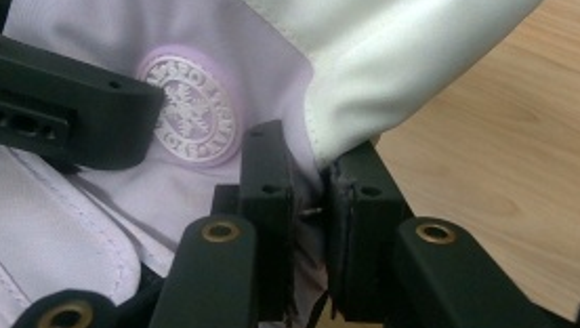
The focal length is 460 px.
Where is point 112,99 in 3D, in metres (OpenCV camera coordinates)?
(-0.033, -0.012, 0.081)

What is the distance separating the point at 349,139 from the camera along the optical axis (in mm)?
94

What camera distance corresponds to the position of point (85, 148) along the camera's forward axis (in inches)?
3.35

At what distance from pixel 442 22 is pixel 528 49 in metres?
0.278

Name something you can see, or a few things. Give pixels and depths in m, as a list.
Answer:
- round embroidered badge (190, 110): 0.097 m

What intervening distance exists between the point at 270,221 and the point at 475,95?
266mm

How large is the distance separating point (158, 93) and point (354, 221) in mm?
45

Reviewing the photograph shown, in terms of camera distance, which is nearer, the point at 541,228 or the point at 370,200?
the point at 370,200

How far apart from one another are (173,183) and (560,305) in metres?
0.211

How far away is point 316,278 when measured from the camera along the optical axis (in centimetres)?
9.6

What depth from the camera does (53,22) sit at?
8.8cm

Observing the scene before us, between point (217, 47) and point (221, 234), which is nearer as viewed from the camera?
point (221, 234)

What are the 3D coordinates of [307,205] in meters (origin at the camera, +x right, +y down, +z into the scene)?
(0.003, 0.008, 0.095)

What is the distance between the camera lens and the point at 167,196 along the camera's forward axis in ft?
0.325

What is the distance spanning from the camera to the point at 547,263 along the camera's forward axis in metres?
0.242

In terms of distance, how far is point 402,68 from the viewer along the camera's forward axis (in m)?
0.085

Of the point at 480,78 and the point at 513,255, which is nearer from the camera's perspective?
the point at 513,255

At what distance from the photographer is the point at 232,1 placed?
0.282 feet
